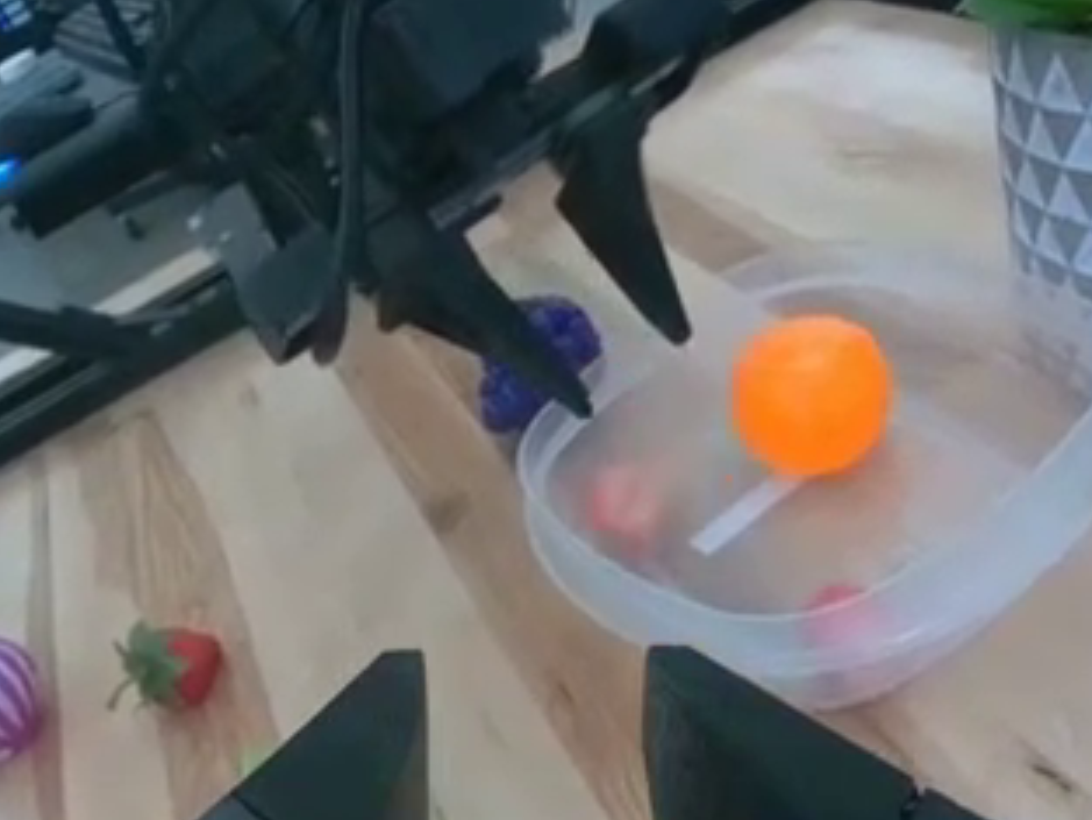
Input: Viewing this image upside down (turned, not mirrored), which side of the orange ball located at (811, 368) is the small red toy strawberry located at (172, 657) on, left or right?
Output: Right.
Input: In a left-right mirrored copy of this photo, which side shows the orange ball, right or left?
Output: Left.
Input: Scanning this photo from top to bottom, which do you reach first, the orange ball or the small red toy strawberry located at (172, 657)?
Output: The orange ball.
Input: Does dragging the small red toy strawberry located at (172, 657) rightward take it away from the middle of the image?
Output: No.
